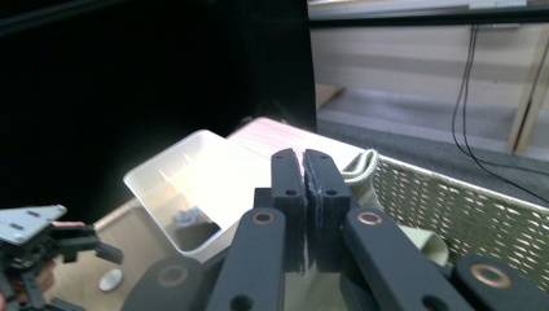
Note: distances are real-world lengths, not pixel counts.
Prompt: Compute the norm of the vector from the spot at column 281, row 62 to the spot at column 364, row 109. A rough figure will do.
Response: about 80 cm

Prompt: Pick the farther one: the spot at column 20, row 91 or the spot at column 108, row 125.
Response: the spot at column 108, row 125

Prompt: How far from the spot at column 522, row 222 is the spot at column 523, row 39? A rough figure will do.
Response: about 123 cm

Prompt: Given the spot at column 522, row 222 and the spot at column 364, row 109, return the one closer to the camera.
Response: the spot at column 522, row 222

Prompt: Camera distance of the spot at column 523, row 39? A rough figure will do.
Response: about 110 cm

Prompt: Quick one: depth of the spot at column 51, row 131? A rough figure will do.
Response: about 106 cm

